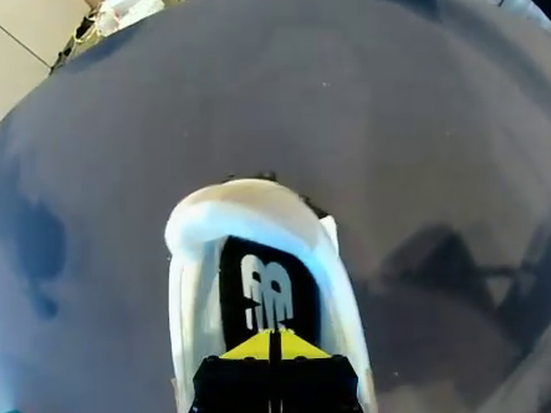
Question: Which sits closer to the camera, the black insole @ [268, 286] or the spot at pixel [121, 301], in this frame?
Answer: black insole @ [268, 286]

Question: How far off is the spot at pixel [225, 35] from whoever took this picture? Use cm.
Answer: 25.0

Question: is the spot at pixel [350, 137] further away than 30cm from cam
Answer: nope

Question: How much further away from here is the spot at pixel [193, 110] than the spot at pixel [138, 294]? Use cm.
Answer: 3.1

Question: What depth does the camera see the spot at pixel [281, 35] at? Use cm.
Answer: 23.8

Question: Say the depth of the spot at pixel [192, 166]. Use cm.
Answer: 21.6

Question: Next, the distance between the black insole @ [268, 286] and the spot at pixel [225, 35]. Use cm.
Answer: 26.9

